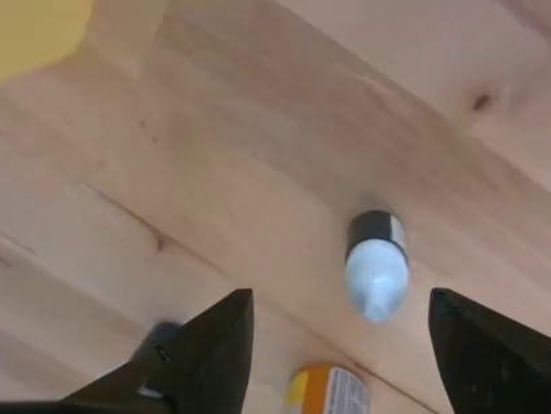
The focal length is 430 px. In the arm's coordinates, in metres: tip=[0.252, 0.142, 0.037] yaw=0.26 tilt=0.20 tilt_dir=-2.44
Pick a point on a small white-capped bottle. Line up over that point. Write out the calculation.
Small white-capped bottle: at (375, 265)
Going straight down, the gripper lands at: (353, 302)
Error right in the picture ≈ 0.005 m
Error up in the picture ≈ 0.008 m
Picture right, in the arm's axes = (cos(yaw), sin(yaw)) = (cos(0.26), sin(0.26)) = (0.966, 0.257)
Picture up, in the arm's axes = (-sin(yaw), cos(yaw)) = (-0.257, 0.966)
Move = error right × picture right + error up × picture up = 0.005 × (0.966, 0.257) + 0.008 × (-0.257, 0.966) = (0.003, 0.009) m
Target = tip + move = (0.252, 0.142) + (0.003, 0.009) = (0.255, 0.151) m
Distance to move = √(0.003² + 0.009²) = 0.009 m
Lined up to begin with (within 0.02 m)? 0.009 < 0.02, so yes
